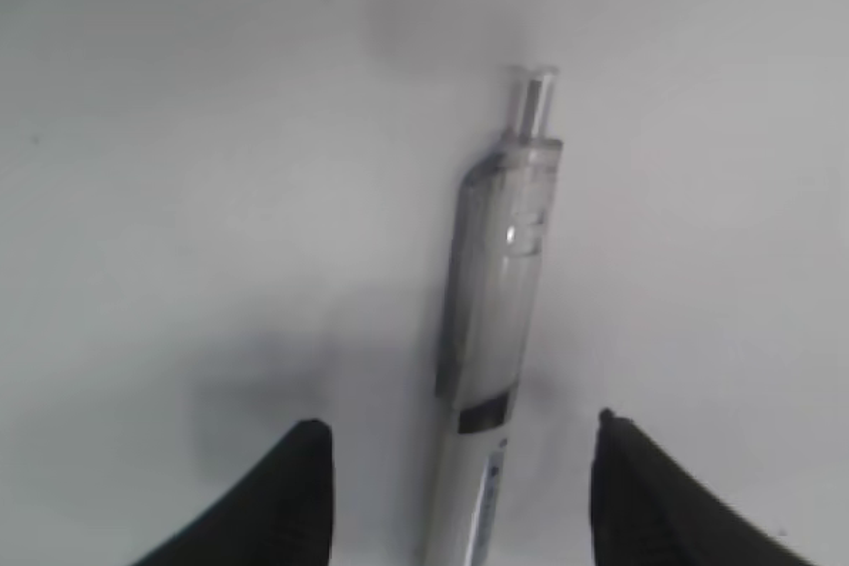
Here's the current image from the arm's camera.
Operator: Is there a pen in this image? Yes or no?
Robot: yes
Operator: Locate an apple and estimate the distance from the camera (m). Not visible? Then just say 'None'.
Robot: None
